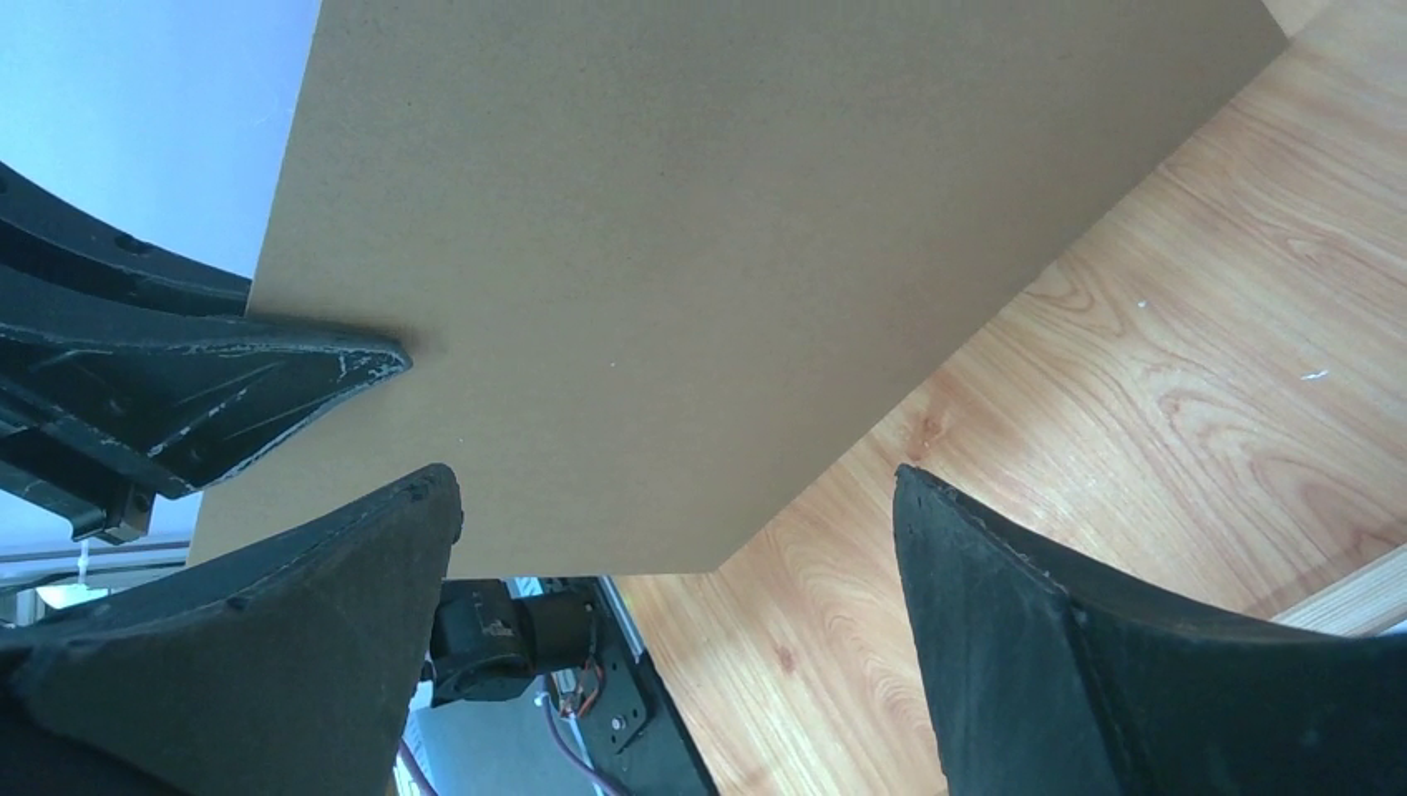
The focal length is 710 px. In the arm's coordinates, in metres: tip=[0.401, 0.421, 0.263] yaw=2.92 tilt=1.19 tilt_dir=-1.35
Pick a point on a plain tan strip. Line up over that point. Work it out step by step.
Plain tan strip: pixel (1361, 606)
Spot straight below the gripper: (1095, 477)
Error right in the picture ≈ 0.084 m
Error up in the picture ≈ -0.042 m
Picture right, in the arm's axes = (cos(yaw), sin(yaw)) = (cos(2.92), sin(2.92)) = (-0.976, 0.220)
Picture up, in the arm's axes = (-sin(yaw), cos(yaw)) = (-0.220, -0.976)
Move = error right · picture right + error up · picture up = 0.084 · (-0.976, 0.220) + (-0.042) · (-0.220, -0.976) = (-0.073, 0.059) m
Target = tip + move = (0.401, 0.421) + (-0.073, 0.059) = (0.328, 0.480) m
Length of the move = √((-0.073)² + 0.059²) = 0.094 m
Already lined up (within 0.02 m)? 0.094 ≥ 0.02, so no
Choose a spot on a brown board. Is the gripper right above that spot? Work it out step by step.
Brown board: pixel (681, 214)
Spot straight below the gripper: (1095, 477)
Error right in the picture ≈ -0.059 m
Error up in the picture ≈ 0.089 m
Picture right, in the arm's axes = (cos(yaw), sin(yaw)) = (cos(2.92), sin(2.92)) = (-0.976, 0.220)
Picture up, in the arm's axes = (-sin(yaw), cos(yaw)) = (-0.220, -0.976)
Move = error right · picture right + error up · picture up = -0.059 · (-0.976, 0.220) + 0.089 · (-0.220, -0.976) = (0.038, -0.100) m
Target = tip + move = (0.401, 0.421) + (0.038, -0.100) = (0.439, 0.321) m
Length of the move = √(0.038² + (-0.100)²) = 0.107 m
Lined up (within 0.02 m)? 0.107 ≥ 0.02, so no
